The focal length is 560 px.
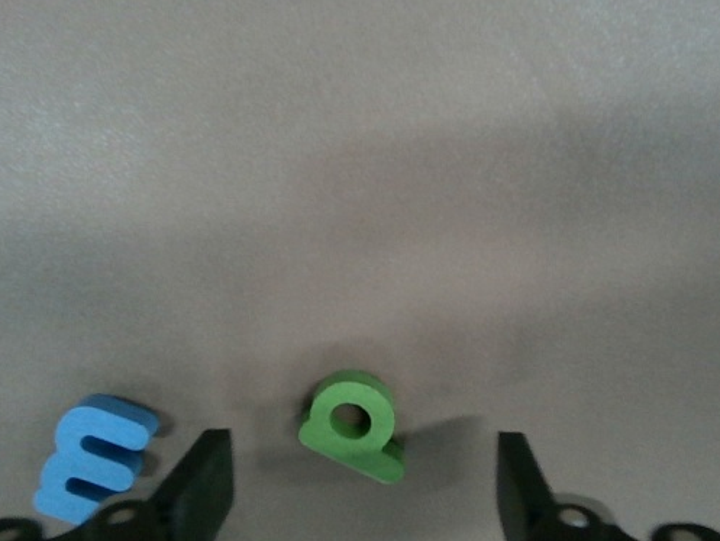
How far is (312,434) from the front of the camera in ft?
0.510

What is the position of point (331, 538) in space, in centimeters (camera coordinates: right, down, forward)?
(-0.9, 8.1, 17.1)

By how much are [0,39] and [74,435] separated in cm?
10.4

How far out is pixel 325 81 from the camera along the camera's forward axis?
0.143 metres

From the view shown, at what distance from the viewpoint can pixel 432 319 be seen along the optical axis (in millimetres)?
156

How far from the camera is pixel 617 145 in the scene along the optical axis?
0.144m

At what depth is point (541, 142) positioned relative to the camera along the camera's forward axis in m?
0.145

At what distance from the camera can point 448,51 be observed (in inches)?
5.53

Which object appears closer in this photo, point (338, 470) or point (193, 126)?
point (193, 126)

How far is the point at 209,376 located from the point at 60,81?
3.37 inches

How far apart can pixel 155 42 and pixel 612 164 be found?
12.2 centimetres

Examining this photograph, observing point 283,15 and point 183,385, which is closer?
point 283,15

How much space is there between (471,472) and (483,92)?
108mm

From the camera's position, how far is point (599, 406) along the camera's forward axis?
0.160 meters

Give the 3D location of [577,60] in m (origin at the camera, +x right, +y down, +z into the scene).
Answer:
(0.056, -0.054, 0.140)

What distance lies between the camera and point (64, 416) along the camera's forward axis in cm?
15.7

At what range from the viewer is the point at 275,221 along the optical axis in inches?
5.95

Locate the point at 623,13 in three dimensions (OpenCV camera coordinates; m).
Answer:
(0.067, -0.066, 0.137)

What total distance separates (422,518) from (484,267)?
0.079m
